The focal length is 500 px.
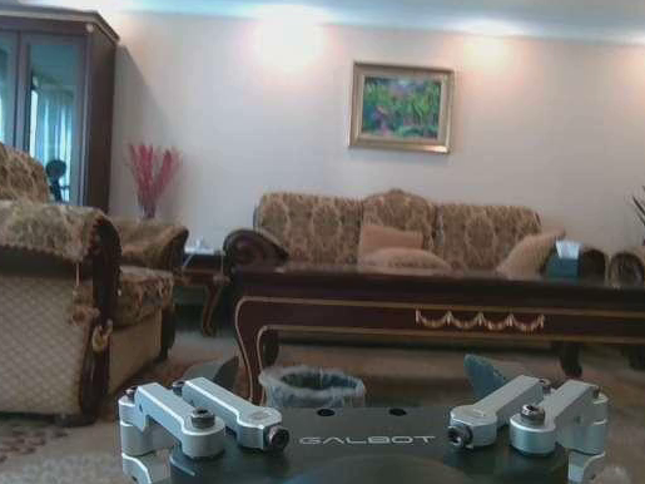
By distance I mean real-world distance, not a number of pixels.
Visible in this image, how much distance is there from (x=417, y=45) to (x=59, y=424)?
11.519 ft

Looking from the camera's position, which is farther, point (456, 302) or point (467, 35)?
point (467, 35)

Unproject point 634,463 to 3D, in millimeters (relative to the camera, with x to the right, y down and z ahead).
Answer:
(923, 654, 1428)

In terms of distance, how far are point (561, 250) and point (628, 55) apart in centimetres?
273.7

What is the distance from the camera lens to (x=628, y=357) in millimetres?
2886

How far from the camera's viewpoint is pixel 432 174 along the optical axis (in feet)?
12.618

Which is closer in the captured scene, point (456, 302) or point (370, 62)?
point (456, 302)

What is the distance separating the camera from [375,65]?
3.827m

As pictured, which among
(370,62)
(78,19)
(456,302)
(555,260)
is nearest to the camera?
(456,302)

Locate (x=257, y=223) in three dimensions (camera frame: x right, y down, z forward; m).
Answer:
(-0.456, -0.126, 3.481)

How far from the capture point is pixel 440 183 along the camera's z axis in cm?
384.6

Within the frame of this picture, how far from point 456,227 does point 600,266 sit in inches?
37.95

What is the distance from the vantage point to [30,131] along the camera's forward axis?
3353mm

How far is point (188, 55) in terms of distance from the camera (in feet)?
12.437

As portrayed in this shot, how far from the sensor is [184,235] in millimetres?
2363

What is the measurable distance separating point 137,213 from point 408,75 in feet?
7.579

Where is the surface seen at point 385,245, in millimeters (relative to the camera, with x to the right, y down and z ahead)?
(431, 23, 3396)

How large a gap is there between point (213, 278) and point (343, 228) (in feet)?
3.383

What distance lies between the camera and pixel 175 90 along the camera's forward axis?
12.408 ft

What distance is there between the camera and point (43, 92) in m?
3.370

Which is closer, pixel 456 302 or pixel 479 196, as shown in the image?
pixel 456 302

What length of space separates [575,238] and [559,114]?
3.255 ft

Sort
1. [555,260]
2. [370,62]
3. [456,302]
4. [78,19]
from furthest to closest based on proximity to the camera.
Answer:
[370,62]
[78,19]
[555,260]
[456,302]
